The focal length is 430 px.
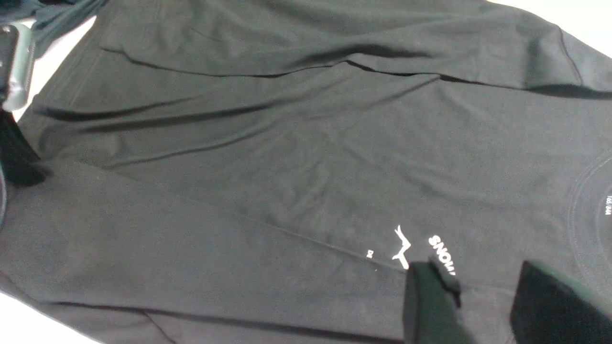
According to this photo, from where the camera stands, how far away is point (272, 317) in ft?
1.197

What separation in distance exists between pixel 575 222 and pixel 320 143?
238 mm

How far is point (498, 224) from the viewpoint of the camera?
37.8 cm

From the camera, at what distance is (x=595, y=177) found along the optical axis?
1.263 ft

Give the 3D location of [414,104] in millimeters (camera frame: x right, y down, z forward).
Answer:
(103, -77, 446)

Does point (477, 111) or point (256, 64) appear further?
point (256, 64)

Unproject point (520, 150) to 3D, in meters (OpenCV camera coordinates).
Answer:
(0.192, -0.028, 0.407)

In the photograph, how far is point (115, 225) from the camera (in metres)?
0.425

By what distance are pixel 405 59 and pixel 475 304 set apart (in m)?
0.264

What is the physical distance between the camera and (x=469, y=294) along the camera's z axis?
1.160 feet

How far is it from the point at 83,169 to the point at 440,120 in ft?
1.225

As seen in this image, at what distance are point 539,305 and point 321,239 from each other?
29.4cm

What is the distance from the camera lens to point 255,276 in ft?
1.259

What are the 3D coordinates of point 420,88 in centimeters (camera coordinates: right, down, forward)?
(11.0, -9.6, 45.5)

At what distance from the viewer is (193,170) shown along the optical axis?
443mm

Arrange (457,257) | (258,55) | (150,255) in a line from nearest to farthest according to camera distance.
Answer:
1. (457,257)
2. (150,255)
3. (258,55)

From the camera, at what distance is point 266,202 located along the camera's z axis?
41.6 centimetres

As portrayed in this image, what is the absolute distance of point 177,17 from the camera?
0.549 metres

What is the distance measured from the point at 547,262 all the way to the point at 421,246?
10.0 cm

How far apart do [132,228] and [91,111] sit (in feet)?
0.527

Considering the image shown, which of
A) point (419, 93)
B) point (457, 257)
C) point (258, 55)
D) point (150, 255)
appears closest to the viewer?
point (457, 257)

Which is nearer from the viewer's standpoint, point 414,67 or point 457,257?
point 457,257

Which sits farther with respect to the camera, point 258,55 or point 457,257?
point 258,55
